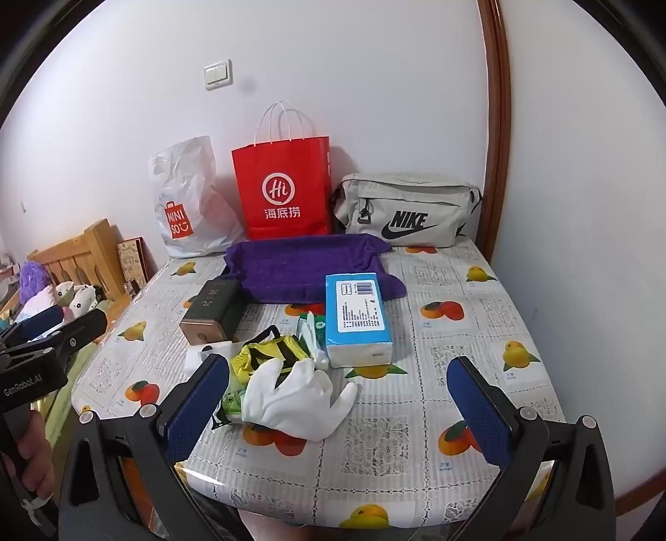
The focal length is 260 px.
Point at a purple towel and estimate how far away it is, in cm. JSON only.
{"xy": [278, 271], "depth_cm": 57.3}
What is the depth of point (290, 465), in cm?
24.0
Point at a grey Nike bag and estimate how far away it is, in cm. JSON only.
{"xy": [406, 209], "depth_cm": 59.1}
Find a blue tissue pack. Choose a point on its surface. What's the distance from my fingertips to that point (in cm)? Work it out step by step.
Where the fingertips would meet: at (340, 353), depth ~ 12.9 cm
Blue tissue pack: at (357, 326), depth ~ 35.0 cm
Forward = object depth - fingertip depth = 35.0 - 12.9 = 22.1 cm
Right of the fingertips ~ 2.5 cm
Down from the fingertips ~ 2.2 cm
Total distance = sqrt(forward**2 + right**2 + down**2) = sqrt(22.1**2 + 2.5**2 + 2.2**2) = 22.3 cm
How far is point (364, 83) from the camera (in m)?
0.536
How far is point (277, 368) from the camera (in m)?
0.295
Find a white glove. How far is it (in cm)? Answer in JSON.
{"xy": [296, 408], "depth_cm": 26.8}
